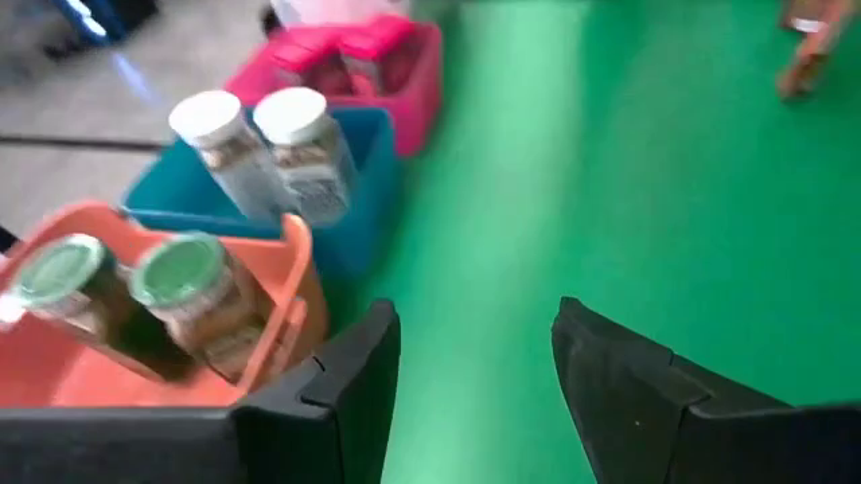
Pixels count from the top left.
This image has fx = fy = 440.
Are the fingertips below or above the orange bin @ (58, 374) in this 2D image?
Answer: Above.
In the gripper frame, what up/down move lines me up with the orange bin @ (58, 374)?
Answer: 13.2 cm down.
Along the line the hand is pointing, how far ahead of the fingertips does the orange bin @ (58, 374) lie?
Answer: 15.5 cm forward.
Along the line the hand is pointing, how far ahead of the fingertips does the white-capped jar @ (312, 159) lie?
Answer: 20.7 cm forward.
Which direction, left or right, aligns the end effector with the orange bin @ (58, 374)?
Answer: left
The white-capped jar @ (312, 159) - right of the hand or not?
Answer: No
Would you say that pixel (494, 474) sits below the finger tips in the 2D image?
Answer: Yes.
